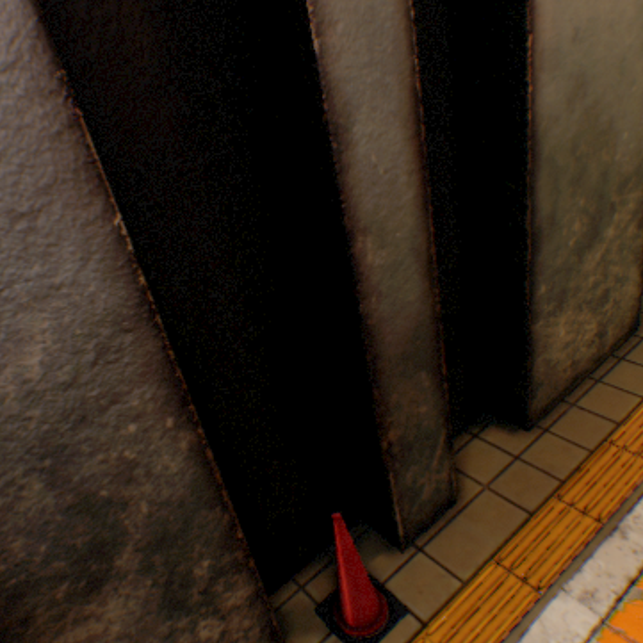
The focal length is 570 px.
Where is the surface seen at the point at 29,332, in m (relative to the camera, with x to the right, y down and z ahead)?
(-0.92, 0.03, 1.71)

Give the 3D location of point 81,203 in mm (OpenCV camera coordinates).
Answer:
(-750, -364, 1697)

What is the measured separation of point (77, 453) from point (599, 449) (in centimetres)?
344

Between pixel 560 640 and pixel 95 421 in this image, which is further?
pixel 560 640

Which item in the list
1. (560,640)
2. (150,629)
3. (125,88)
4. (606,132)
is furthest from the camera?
(606,132)

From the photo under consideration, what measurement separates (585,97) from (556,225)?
735 millimetres

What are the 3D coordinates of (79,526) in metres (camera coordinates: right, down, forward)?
(-0.91, 0.76, 2.04)

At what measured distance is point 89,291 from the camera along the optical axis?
1798 mm

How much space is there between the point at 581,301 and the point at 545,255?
2.40 feet

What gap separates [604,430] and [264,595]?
106 inches

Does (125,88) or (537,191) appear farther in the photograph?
(537,191)

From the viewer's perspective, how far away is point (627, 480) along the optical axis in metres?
3.80

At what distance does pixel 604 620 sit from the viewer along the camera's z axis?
3.13m

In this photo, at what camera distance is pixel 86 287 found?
179 centimetres

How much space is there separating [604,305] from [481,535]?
201 cm

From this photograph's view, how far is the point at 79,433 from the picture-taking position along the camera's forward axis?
1.92 m

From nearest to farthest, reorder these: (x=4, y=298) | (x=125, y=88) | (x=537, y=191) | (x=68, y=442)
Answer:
(x=4, y=298)
(x=68, y=442)
(x=125, y=88)
(x=537, y=191)

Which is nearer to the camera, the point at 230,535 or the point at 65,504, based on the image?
the point at 65,504

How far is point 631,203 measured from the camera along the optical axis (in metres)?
4.25

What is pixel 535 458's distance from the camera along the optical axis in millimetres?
4081

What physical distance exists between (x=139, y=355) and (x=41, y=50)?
1004 mm

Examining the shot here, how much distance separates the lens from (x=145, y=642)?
2.43 metres

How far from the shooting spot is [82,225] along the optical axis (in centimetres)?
172
